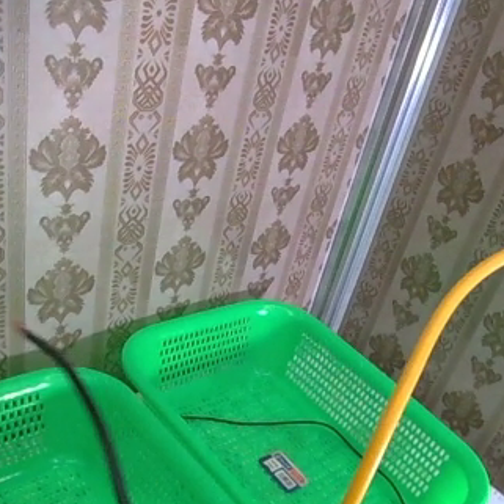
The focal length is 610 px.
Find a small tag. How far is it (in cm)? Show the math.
Position in the image: (277, 463)
Edges: (269, 455), (301, 488)
Size in the image = sqrt((301 - 269)^2 + (488 - 455)^2) = 46 px
Real size ≈ 5.3 cm
Depth = focal length * real size / size in the image = 610 * 5.3 / 46 = 70.3 cm
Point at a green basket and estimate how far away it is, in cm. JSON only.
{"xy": [255, 358], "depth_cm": 81.2}
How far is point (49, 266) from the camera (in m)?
0.563
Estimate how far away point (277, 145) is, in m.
0.686
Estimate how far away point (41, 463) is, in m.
0.604
